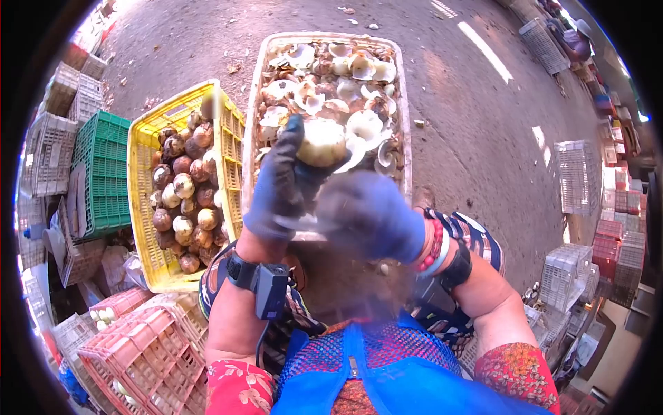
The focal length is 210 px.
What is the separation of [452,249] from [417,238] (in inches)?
2.46

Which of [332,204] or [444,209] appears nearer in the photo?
[332,204]

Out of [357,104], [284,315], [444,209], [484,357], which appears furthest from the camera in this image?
[444,209]

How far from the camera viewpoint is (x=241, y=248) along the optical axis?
0.233 metres

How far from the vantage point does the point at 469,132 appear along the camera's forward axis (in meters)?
0.744

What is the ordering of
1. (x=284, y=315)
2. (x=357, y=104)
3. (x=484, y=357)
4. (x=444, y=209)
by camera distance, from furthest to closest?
(x=444, y=209) → (x=357, y=104) → (x=284, y=315) → (x=484, y=357)

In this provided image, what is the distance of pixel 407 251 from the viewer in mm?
230

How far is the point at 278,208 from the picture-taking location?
8.76 inches

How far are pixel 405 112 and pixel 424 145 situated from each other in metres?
0.349

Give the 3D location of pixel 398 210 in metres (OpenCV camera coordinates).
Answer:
(0.061, -0.012, 0.214)

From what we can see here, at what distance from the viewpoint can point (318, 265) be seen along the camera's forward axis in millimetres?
701

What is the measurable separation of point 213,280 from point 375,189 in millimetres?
263

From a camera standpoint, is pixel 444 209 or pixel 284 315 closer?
pixel 284 315

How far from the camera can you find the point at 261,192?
0.219 m

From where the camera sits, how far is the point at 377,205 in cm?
20.3

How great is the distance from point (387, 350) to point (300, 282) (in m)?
0.414

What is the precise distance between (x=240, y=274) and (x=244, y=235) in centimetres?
4.6

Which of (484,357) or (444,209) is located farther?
(444,209)

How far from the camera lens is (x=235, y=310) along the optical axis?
0.227 metres

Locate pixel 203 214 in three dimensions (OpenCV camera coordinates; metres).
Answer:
(-0.370, -0.019, 0.500)

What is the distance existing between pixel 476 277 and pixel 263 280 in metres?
0.265

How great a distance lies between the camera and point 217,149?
15.90 inches

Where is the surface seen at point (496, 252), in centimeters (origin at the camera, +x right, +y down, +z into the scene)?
(26.9, 5.2, 28.8)
